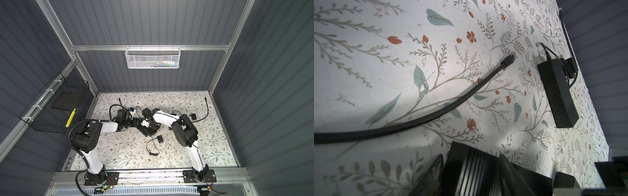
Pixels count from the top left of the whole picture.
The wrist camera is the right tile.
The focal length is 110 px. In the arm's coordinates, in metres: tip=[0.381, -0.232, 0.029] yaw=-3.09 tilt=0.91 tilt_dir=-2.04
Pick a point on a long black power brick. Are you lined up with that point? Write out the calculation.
Long black power brick: pixel (558, 94)
Where the gripper would land if lowered vertically: (469, 161)
Offset right in the image ≈ 0.217 m
Offset up in the image ≈ 0.094 m
Image right, in the arm's axes = (cos(yaw), sin(yaw)) = (cos(-3.09), sin(-3.09)) = (-0.999, -0.052)
Image up, in the arm's axes = (-sin(yaw), cos(yaw)) = (0.052, -0.999)
Move = offset right × image right + offset up × image up = 0.217 × (-0.999, -0.052) + 0.094 × (0.052, -0.999) = (-0.212, -0.105) m
Target = tip + move = (0.381, -0.232) + (-0.212, -0.105) = (0.169, -0.337) m
Distance to move = √((-0.212)² + (-0.105)²) = 0.237 m
Lined up (within 0.02 m)? 0.237 ≥ 0.02, so no
